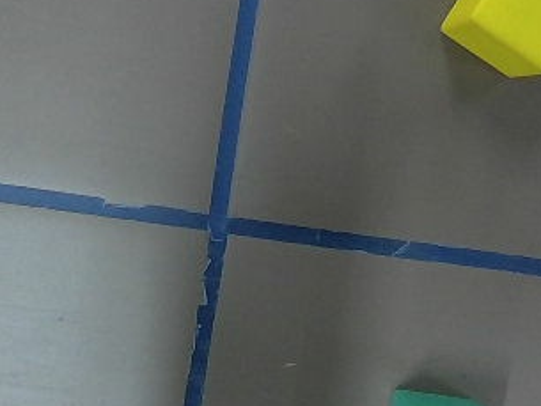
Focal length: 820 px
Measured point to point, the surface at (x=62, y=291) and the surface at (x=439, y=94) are 231 mm apart.
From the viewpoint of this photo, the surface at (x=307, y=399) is 466 mm away.
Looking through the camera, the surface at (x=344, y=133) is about 454 mm away.
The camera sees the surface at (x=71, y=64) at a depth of 431 mm.
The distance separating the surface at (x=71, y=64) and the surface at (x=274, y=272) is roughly 156 mm.
